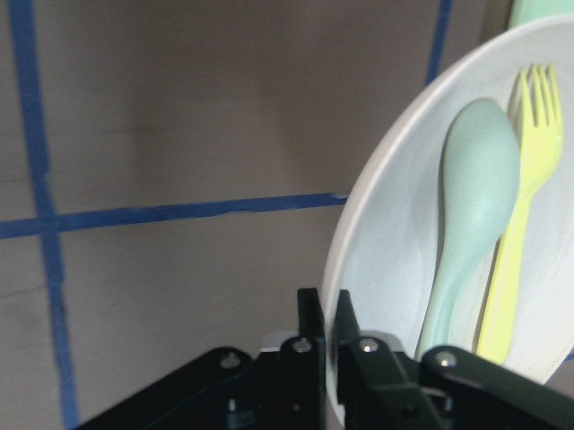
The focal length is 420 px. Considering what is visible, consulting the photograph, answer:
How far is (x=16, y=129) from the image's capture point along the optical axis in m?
0.211

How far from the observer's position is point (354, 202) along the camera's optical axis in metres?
0.147

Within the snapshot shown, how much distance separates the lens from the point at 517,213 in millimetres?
234

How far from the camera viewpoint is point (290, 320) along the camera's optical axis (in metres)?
0.322

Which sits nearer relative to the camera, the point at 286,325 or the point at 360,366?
the point at 360,366

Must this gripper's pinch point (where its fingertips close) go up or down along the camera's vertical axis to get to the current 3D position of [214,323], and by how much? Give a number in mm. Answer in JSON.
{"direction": "down", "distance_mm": 39}

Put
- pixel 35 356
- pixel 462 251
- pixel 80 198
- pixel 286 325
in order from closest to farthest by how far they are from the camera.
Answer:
pixel 462 251 → pixel 80 198 → pixel 35 356 → pixel 286 325

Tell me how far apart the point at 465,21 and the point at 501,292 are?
0.188 meters

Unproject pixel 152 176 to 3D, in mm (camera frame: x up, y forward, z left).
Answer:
(22, 246, 83)

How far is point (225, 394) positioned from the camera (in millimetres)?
102

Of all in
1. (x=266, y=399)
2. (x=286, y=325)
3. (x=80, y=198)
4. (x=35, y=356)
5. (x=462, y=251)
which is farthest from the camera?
(x=286, y=325)

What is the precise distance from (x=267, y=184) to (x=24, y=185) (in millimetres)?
137

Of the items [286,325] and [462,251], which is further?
[286,325]

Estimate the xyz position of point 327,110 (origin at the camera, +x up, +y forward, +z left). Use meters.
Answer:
(0.068, 0.276, -0.022)

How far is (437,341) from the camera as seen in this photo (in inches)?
8.46

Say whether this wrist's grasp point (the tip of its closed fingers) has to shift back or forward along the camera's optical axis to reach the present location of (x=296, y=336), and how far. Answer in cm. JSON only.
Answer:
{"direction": "back", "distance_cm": 4.0}

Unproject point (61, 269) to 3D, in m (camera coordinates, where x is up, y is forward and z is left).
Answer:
(-0.032, 0.243, 0.135)

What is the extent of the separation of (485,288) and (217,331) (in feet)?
0.588

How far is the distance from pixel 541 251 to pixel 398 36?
0.536ft

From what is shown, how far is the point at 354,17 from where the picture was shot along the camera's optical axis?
0.261 m

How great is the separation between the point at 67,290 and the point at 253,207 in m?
0.122

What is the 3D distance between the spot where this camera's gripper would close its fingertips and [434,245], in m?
0.076

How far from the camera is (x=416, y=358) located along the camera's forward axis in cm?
21.4

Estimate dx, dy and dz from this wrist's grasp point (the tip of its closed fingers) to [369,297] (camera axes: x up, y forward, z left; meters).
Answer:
(0.001, 0.027, -0.022)

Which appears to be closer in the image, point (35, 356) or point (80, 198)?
point (80, 198)

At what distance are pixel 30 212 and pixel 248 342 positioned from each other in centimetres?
17.0

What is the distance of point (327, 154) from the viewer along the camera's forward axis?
0.941ft
